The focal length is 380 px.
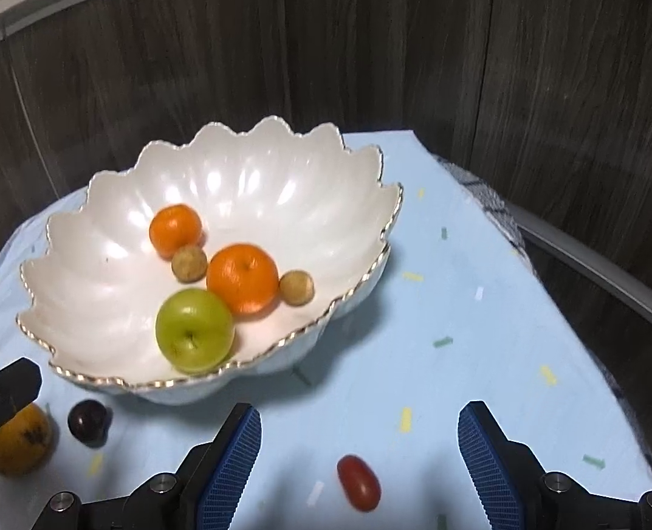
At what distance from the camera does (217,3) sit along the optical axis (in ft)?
1.54

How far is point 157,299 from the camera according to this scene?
262 millimetres

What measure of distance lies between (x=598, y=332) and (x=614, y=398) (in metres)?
0.27

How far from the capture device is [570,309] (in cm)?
40.5

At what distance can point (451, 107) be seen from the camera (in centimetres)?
41.7

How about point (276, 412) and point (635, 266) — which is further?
point (635, 266)

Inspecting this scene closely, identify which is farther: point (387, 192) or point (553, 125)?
point (553, 125)

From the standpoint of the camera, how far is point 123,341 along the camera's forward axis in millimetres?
232

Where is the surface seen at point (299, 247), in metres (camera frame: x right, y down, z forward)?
(-0.021, -0.014, 0.294)

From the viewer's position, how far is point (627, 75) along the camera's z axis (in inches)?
8.99

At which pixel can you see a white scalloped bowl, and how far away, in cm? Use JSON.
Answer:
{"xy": [98, 310], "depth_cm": 25.0}

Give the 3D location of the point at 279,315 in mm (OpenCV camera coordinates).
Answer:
(-30, 33, 242)

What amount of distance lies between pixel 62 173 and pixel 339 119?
44.8cm

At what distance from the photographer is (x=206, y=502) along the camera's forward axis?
69 millimetres

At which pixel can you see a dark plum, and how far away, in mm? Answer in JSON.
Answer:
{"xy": [87, 421], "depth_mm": 177}

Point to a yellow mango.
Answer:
[22,441]

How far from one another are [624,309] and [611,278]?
43mm

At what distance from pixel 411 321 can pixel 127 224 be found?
0.868ft

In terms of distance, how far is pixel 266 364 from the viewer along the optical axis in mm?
162

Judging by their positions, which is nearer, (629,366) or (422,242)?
(422,242)

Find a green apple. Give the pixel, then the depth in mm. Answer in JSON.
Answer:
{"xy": [195, 332], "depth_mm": 192}
